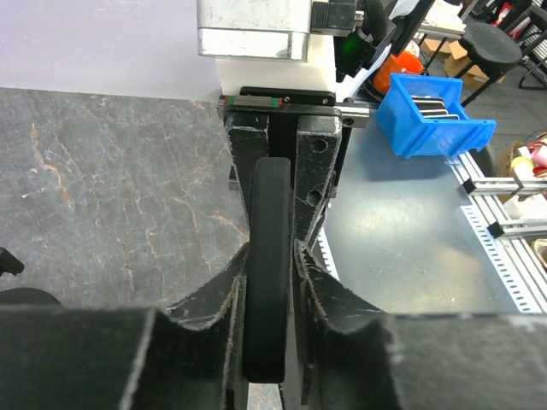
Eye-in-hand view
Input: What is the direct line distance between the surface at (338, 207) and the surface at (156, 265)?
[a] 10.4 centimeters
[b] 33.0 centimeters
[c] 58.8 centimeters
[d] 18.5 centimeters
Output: b
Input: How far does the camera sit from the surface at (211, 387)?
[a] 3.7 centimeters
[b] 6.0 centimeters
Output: b
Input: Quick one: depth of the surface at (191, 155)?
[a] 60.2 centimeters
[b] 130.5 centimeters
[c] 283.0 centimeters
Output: a
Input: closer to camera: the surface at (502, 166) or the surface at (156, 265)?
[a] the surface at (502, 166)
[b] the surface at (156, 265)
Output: b
